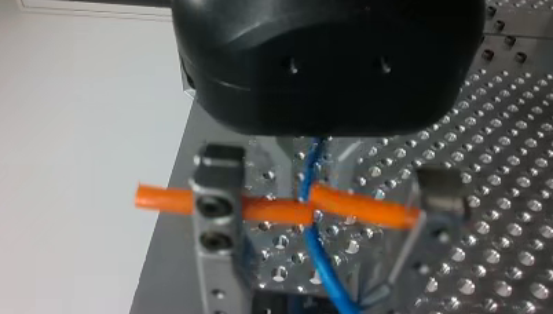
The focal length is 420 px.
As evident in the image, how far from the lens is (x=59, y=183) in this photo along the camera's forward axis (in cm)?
26.7

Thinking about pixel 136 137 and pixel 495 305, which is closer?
pixel 495 305

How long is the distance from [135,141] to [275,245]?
5.33 inches

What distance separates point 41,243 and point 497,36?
42.6cm

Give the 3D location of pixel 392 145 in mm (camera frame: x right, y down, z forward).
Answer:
(83, -8, 297)

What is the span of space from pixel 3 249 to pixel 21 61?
211mm

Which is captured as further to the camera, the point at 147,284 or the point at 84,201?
the point at 84,201

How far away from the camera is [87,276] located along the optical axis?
0.724ft

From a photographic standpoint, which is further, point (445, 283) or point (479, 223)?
point (479, 223)

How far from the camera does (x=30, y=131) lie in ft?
0.992

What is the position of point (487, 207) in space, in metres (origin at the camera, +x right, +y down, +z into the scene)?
(0.133, 0.032, 0.261)

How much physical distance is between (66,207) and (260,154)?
0.405ft

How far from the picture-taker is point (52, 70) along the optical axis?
1.192ft

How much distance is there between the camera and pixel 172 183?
264 millimetres

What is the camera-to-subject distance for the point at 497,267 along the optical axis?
0.757 ft

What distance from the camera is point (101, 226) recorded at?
0.244 m

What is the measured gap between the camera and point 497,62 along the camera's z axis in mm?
380

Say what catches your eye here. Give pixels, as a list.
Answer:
- orange tube (362,208)
